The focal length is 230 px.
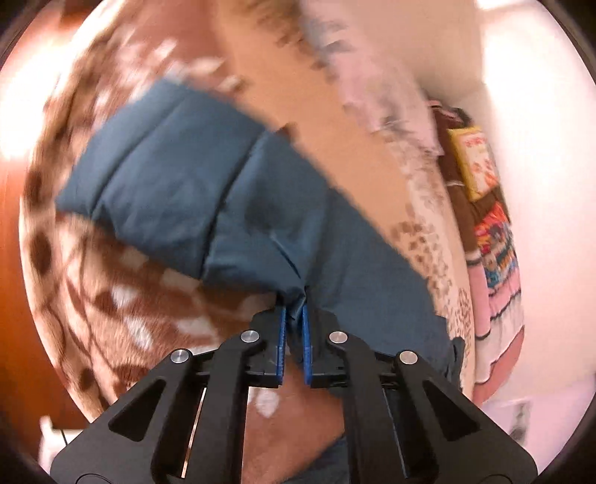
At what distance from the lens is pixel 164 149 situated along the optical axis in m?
0.096

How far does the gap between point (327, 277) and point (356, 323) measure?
0.161 ft

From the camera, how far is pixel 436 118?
2.436ft

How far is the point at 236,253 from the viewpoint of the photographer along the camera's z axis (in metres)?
0.108

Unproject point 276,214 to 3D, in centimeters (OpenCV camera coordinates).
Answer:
(-1.1, -1.4, 13.5)

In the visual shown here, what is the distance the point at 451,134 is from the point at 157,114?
113.5 centimetres

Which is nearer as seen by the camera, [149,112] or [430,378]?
[430,378]

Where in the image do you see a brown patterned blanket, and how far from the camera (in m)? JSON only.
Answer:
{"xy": [123, 298], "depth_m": 0.093}

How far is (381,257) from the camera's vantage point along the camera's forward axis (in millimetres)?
197

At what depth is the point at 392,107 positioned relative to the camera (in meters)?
0.416

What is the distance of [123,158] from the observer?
84mm

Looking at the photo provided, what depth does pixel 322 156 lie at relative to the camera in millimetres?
237

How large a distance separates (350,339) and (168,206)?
0.306 feet

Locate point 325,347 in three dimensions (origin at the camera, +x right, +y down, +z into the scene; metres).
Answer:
(0.010, 0.037, 0.071)

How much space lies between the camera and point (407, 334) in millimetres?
192

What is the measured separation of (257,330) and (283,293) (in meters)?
0.032

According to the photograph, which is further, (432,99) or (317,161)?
(432,99)

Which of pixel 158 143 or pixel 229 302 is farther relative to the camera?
pixel 229 302
